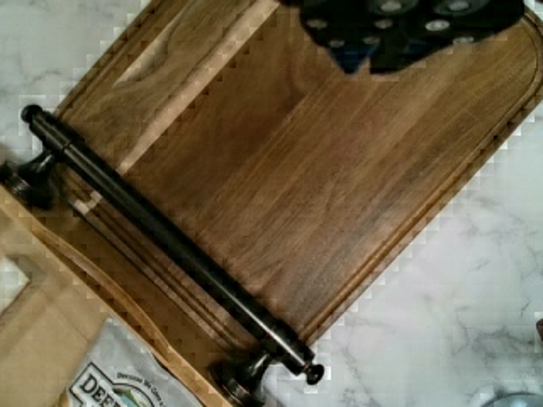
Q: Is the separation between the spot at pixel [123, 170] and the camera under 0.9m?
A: Yes.
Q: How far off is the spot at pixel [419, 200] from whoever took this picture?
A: That's 43.9cm.
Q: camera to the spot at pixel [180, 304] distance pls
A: The spot at pixel [180, 304] sits about 45.7cm away.
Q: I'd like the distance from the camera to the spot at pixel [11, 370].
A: Depth: 45.1cm.
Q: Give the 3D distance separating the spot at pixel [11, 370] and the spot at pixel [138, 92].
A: Close to 26.6cm.
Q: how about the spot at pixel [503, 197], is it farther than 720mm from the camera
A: No.
